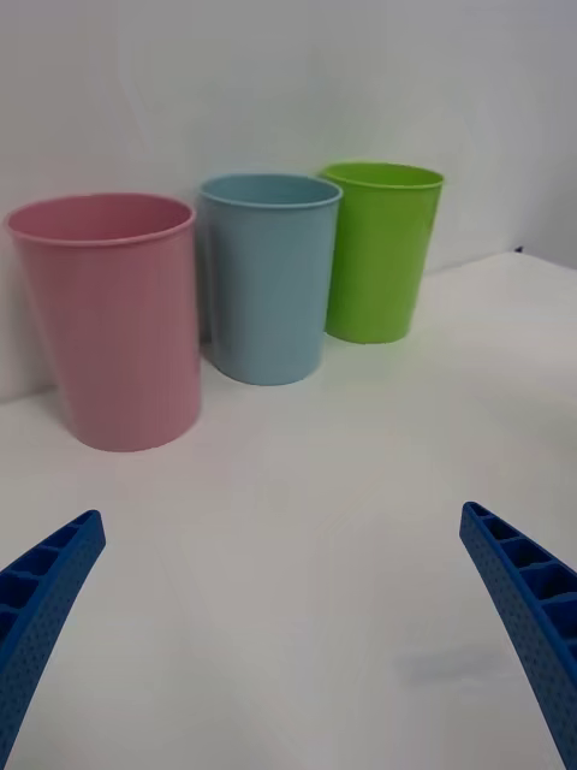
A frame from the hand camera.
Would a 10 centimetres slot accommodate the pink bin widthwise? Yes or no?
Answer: No
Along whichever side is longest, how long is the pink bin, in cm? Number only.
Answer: 26.8
